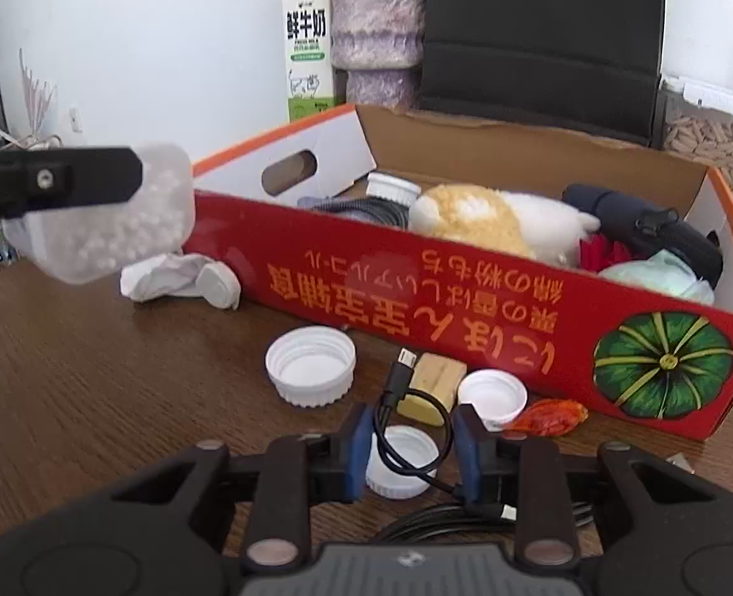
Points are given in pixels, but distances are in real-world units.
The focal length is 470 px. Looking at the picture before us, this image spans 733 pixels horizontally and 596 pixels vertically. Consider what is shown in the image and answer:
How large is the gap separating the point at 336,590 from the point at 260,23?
866mm

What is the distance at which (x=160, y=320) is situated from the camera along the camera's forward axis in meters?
0.275

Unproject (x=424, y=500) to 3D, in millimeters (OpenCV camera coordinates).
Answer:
(21, 77, 167)

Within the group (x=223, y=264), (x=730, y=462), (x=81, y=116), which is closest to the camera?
(x=730, y=462)

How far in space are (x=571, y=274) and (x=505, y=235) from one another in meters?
0.068

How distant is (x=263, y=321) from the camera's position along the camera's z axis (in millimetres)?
267

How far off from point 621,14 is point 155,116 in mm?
1044

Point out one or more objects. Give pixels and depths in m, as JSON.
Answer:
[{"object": "small cap", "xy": [491, 393], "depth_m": 0.198}, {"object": "box", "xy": [475, 302], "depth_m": 0.195}, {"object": "dark pouch", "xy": [639, 226], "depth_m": 0.213}, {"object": "orange wrapper", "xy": [551, 415], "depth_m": 0.184}, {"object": "plush toy", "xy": [494, 219], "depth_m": 0.238}, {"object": "large white cap", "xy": [310, 365], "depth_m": 0.215}]

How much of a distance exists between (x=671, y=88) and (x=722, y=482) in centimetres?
36.2

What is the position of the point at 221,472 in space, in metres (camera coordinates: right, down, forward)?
(-0.028, 0.033, 0.083)

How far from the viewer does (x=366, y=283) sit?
222 millimetres

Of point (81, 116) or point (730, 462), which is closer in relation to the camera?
point (730, 462)

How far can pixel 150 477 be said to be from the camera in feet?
0.247

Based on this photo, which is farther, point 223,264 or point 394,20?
point 394,20

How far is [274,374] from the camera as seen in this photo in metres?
0.209

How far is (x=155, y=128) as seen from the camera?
1.045 metres

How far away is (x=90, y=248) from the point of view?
136 millimetres

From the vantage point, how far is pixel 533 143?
14.27 inches
